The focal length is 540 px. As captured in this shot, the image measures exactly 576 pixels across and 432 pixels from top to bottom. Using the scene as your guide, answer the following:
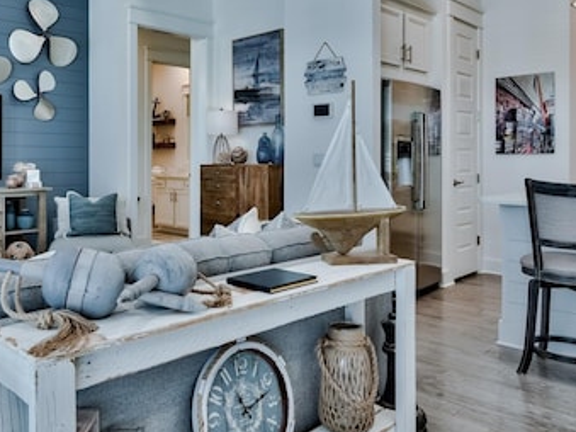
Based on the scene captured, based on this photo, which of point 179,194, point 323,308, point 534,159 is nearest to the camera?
point 323,308

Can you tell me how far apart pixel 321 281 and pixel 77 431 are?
86 cm

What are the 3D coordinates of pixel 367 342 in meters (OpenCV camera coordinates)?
(0.27, 0.44, 2.05)

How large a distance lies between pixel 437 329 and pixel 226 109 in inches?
117

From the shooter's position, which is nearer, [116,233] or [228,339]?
[228,339]

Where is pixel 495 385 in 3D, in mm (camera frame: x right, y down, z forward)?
(1022, 838, 3035)

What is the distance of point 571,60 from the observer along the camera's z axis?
5.31 m

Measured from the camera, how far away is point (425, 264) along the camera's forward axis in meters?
4.76

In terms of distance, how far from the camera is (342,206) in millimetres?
2037

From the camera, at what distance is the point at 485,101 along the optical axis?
575cm

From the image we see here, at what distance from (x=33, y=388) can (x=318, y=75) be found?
3821 millimetres

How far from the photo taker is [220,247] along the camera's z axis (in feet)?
6.06

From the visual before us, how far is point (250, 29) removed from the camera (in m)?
5.37

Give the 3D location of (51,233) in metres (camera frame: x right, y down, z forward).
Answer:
(-2.25, 0.18, 4.87)

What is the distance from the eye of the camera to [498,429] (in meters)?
2.56

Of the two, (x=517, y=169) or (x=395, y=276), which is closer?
(x=395, y=276)

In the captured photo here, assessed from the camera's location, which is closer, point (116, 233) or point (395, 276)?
point (395, 276)

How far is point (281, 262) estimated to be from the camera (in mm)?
2071

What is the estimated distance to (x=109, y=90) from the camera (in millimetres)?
4917

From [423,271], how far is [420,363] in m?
1.54

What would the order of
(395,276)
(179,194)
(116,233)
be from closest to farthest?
(395,276)
(116,233)
(179,194)

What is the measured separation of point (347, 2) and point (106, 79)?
238cm

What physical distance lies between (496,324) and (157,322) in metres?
3.32
